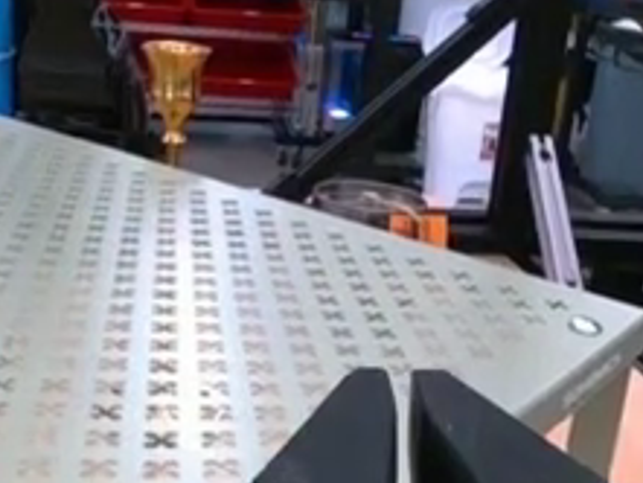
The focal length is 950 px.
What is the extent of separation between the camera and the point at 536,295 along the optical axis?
282 mm

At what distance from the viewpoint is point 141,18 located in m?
4.596

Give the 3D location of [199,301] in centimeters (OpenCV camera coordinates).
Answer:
(-3.2, 1.6, 24.9)

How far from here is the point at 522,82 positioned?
784mm

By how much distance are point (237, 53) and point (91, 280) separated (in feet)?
14.870

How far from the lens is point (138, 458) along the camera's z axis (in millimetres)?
174

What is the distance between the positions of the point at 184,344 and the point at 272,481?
150 mm

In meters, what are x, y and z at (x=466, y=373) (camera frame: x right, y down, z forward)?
(0.034, 0.031, 0.224)

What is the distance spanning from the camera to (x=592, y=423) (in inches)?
10.13

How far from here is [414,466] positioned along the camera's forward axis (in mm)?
98

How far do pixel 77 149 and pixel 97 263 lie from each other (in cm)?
13.3

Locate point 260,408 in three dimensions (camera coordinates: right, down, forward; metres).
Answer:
(-0.013, 0.035, 0.196)

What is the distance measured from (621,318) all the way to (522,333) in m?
0.037

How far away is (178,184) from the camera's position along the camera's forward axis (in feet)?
1.170

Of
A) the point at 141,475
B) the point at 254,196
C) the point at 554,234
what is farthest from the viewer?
the point at 554,234

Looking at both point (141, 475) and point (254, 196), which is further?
point (254, 196)

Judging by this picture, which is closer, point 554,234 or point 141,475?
point 141,475

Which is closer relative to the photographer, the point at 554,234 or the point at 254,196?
the point at 254,196

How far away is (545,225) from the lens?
78.3 centimetres

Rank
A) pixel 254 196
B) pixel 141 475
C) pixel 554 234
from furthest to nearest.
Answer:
pixel 554 234 → pixel 254 196 → pixel 141 475

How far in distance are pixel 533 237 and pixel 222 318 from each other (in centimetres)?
62.5

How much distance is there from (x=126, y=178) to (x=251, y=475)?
0.203m

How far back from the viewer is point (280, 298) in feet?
0.844
